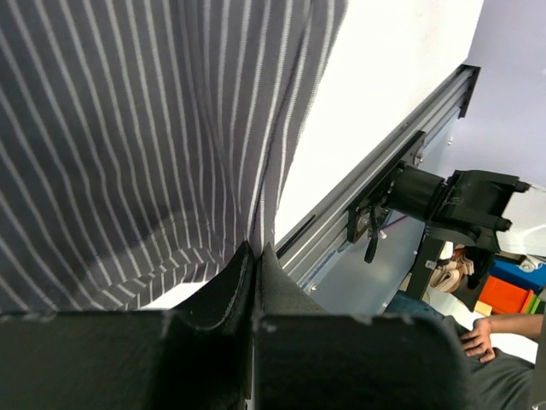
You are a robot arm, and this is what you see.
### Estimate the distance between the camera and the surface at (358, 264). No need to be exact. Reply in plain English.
The camera is 20 inches from the surface at (358, 264).

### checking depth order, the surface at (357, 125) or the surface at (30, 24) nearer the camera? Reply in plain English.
I'd say the surface at (30, 24).

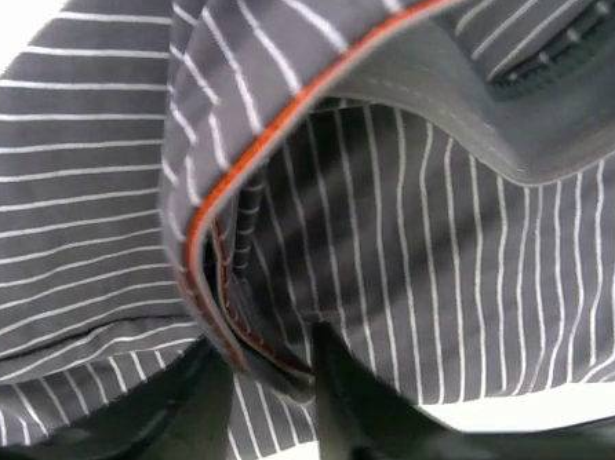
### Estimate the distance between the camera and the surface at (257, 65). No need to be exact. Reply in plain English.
The camera is 3 inches from the surface at (257, 65).

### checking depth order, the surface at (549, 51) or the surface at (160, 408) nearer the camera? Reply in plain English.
I'd say the surface at (160, 408).

